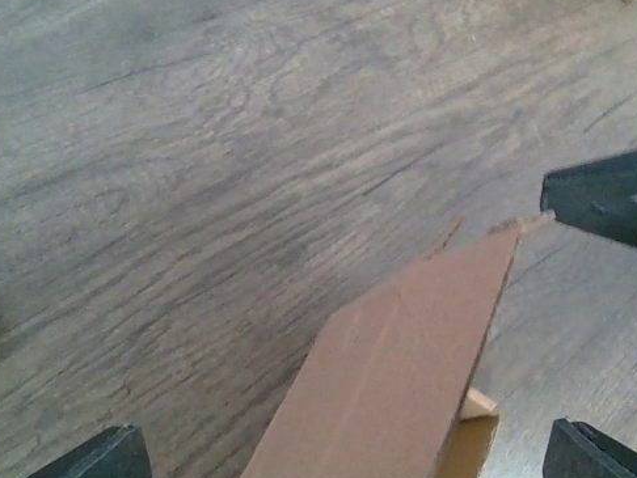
> Is the surface at (531, 415) farther from the camera than the surface at (365, 113), or is it the other way around?
the surface at (365, 113)
> Checking: how far is the surface at (66, 435) from the surface at (365, 113) in centimetres?
25.8 cm
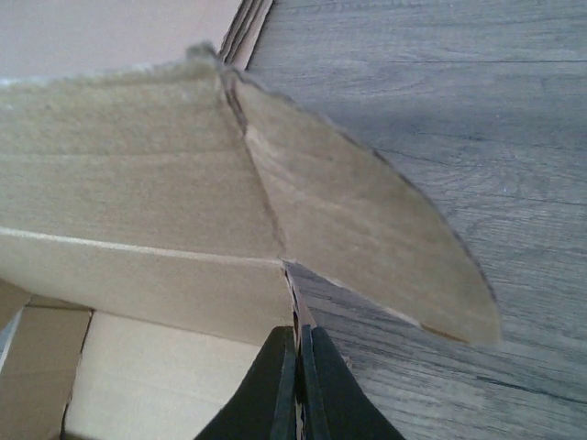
> Is the surface at (384, 338) farther from the camera than the surface at (437, 149), or is it the other way around?
the surface at (437, 149)
> Checking: how far is the surface at (561, 367) from the surface at (384, 338) in centimetres?
8.9 cm
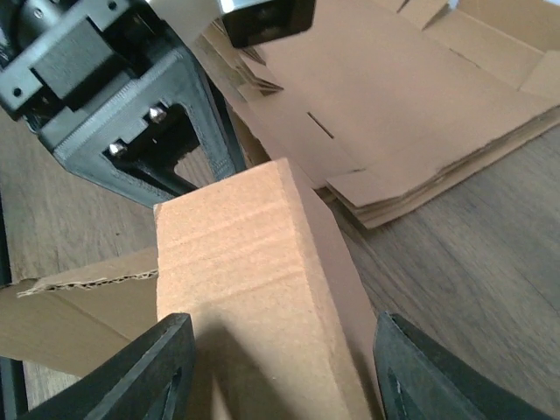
> Is the surface at (74, 97) farther from the camera than the surface at (289, 108), or is it the other way around?
the surface at (289, 108)
> Checking: how far is the surface at (499, 225) from the surface at (256, 294) in centimetres?
35.3 cm
